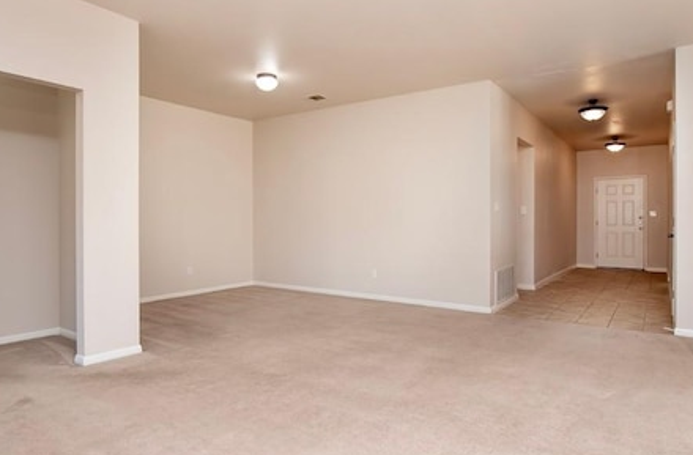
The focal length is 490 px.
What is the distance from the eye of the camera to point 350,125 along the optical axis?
6936 mm

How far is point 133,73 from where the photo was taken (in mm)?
3903

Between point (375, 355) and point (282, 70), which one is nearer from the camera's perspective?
point (375, 355)

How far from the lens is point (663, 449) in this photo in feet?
8.03

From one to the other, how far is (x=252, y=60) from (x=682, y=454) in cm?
456

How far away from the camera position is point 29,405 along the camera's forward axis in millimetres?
2852

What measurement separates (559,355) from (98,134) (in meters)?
4.05

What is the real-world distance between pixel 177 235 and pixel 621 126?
726 centimetres

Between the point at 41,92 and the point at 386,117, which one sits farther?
the point at 386,117

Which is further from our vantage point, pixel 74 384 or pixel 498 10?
pixel 498 10

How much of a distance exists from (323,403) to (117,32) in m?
3.22

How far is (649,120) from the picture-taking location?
25.5 feet

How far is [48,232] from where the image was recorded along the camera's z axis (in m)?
4.58

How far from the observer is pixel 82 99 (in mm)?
3597

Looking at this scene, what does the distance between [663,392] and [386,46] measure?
3493 mm

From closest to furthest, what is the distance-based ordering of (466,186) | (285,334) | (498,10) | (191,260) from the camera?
(498,10) → (285,334) → (466,186) → (191,260)

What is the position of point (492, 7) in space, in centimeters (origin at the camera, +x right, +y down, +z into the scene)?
(110, -167, 377)

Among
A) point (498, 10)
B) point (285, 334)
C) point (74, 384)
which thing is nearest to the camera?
point (74, 384)

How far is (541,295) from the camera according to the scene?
7.11 meters

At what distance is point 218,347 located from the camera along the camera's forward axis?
4.20 meters

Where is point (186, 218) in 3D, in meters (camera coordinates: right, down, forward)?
(-2.30, -0.14, 6.95)

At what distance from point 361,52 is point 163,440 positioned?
3770mm

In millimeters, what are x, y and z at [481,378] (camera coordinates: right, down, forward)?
(931, 1052, 3456)
